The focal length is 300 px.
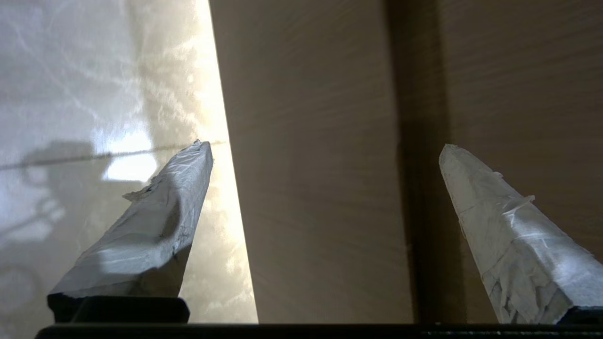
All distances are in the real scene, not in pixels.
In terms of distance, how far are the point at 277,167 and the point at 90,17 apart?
17.12 inches

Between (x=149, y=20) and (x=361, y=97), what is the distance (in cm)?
49.6

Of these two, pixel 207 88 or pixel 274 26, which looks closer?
pixel 274 26

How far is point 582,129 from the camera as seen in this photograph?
95 mm

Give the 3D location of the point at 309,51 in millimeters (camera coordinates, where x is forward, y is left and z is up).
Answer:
(209, -5, 81)

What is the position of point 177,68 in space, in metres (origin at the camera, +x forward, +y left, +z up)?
(0.538, 0.221, 0.181)

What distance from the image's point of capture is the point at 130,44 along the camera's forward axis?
1.638 feet

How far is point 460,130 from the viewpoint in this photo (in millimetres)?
130

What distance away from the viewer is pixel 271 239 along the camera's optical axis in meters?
0.31

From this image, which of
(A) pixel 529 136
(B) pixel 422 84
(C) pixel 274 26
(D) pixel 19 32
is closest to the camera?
(A) pixel 529 136

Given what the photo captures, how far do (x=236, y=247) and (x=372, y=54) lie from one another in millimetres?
514

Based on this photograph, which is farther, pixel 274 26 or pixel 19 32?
pixel 19 32

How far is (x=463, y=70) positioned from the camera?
4.92 inches

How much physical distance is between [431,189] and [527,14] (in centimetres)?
7.9

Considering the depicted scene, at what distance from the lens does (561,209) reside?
0.343 ft

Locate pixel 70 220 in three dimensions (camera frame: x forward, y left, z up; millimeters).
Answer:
(458, 352, -78)

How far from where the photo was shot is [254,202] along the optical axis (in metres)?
0.33

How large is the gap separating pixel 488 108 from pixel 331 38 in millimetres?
105

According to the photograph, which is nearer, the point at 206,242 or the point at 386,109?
the point at 386,109

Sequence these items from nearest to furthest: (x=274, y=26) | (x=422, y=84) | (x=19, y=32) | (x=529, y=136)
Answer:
(x=529, y=136), (x=422, y=84), (x=274, y=26), (x=19, y=32)

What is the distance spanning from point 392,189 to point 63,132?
0.50m

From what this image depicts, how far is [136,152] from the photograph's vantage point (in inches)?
19.90

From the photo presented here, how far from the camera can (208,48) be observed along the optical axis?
0.57m
